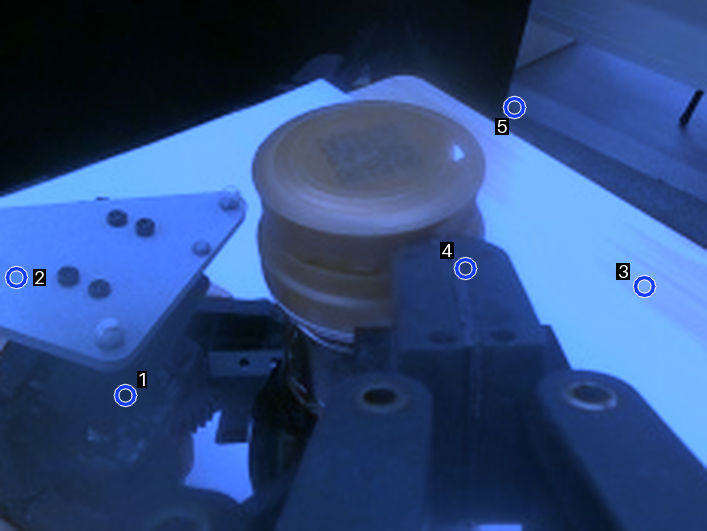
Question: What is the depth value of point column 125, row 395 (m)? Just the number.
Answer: 0.180

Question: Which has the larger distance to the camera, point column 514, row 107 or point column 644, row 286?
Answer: point column 514, row 107

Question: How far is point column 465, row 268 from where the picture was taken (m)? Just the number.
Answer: 0.099

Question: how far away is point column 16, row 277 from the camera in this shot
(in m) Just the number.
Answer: 0.149

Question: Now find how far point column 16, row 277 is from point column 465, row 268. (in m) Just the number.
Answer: 0.104

